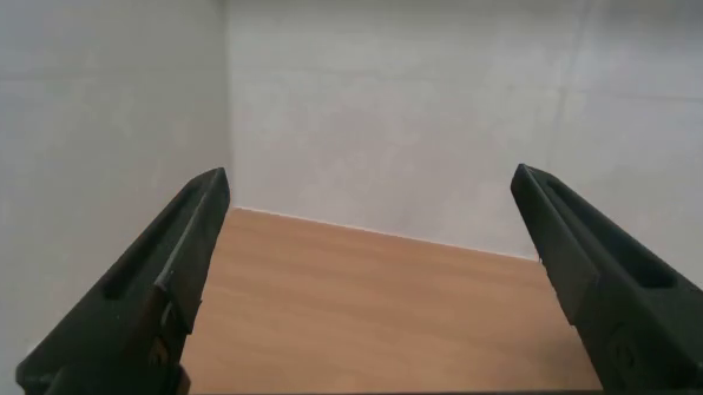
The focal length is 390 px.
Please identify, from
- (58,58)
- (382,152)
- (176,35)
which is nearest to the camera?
(58,58)

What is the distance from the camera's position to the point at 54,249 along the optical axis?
56.5cm

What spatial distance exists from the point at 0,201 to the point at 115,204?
183mm

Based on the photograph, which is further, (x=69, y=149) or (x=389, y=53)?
(x=389, y=53)

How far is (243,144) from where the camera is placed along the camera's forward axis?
970 mm

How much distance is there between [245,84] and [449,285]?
660mm

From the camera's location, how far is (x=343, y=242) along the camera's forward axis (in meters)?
0.917

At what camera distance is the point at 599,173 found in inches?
32.45

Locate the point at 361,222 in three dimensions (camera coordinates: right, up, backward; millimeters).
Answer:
(26, -63, -982)

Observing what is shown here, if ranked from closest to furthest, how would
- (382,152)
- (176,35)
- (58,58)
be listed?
(58,58)
(176,35)
(382,152)

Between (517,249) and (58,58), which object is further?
(517,249)

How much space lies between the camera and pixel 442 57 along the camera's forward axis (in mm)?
807

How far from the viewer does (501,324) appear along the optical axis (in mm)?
690

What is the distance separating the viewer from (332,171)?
94.7 cm

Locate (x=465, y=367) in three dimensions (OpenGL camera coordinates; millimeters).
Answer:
(176, -262, -586)

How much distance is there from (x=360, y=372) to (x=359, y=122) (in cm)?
54.6

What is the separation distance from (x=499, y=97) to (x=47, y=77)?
2.615 ft

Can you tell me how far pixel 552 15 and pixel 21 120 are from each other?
90.8 centimetres

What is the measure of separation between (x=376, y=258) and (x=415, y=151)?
264 millimetres

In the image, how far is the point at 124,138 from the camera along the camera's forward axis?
65.1 cm

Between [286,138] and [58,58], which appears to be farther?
[286,138]

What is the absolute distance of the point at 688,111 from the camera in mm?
752

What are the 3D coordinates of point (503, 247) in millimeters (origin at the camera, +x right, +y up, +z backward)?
(370, -120, -930)
